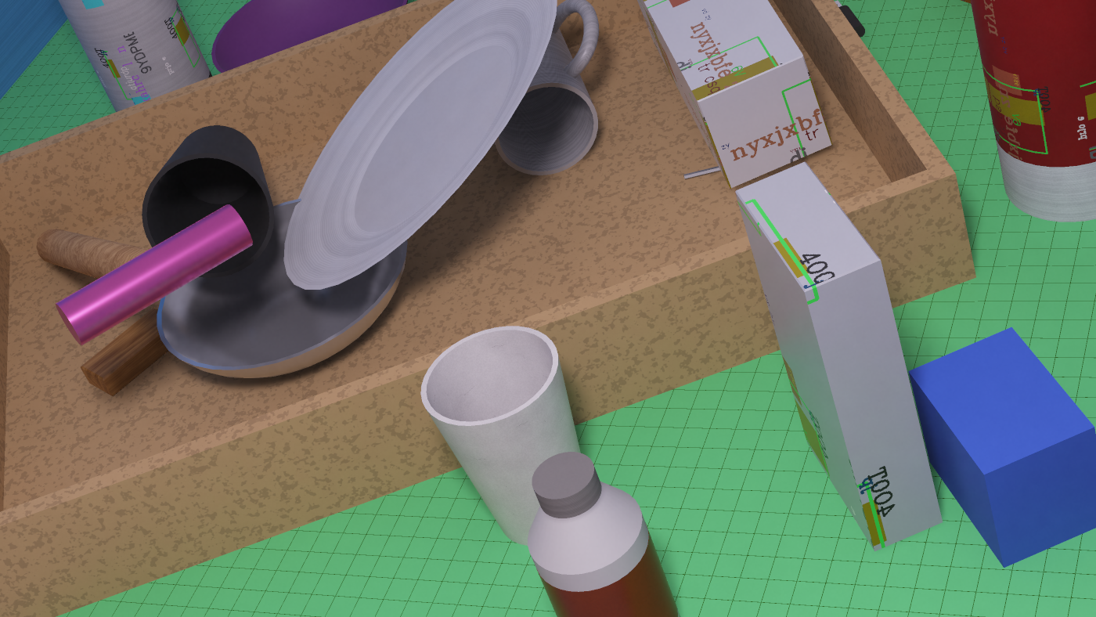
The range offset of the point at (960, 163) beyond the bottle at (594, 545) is 0.3m.
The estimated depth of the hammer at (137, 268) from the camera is 1.1m.
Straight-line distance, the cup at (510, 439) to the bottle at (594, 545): 0.1m.
